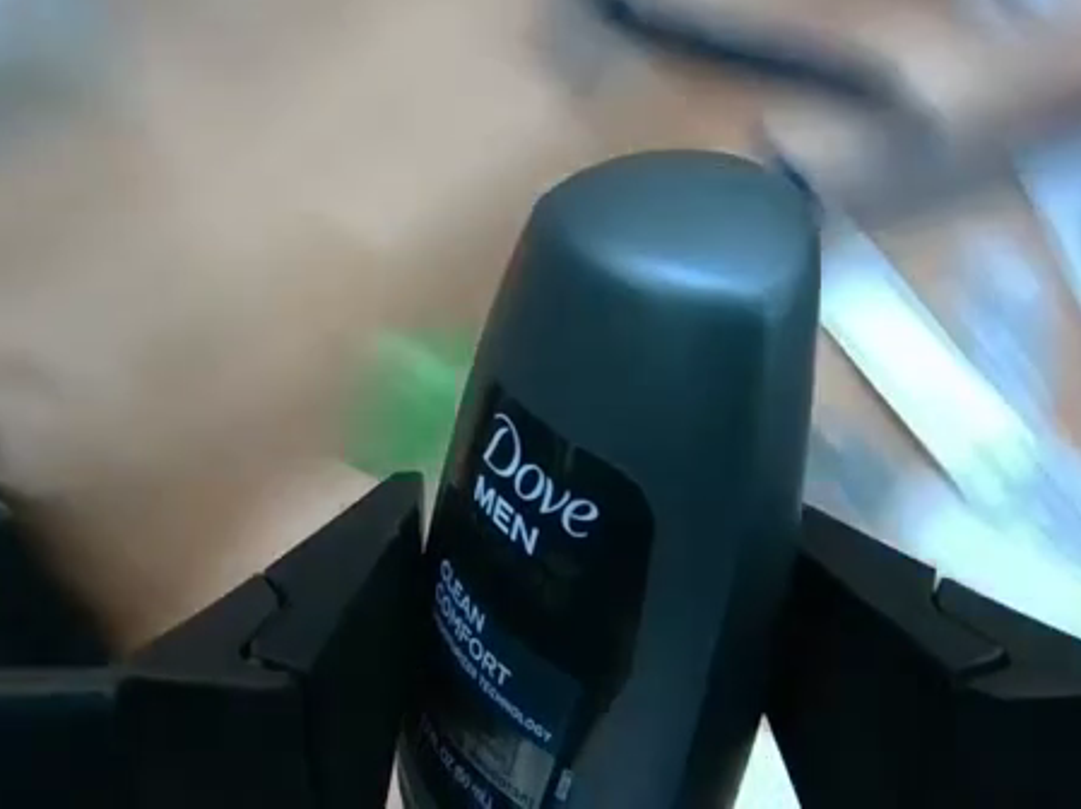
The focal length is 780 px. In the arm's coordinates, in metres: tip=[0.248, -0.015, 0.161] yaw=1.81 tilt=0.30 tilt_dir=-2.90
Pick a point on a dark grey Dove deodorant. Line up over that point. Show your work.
Dark grey Dove deodorant: at (629, 463)
Going straight down, the gripper lands at: (571, 517)
Error right in the picture ≈ 0.001 m
Error up in the picture ≈ 0.014 m
Picture right, in the arm's axes = (cos(yaw), sin(yaw)) = (cos(1.81), sin(1.81)) = (-0.237, 0.972)
Picture up, in the arm's axes = (-sin(yaw), cos(yaw)) = (-0.972, -0.237)
Move = error right · picture right + error up · picture up = 0.001 · (-0.237, 0.972) + 0.014 · (-0.972, -0.237) = (-0.014, -0.002) m
New position = tip + move = (0.248, -0.015) + (-0.014, -0.002) = (0.234, -0.017) m
Length of the move = √((-0.014)² + (-0.002)²) = 0.014 m
Lined up before the move (within 0.02 m)? 0.014 < 0.02, so yes
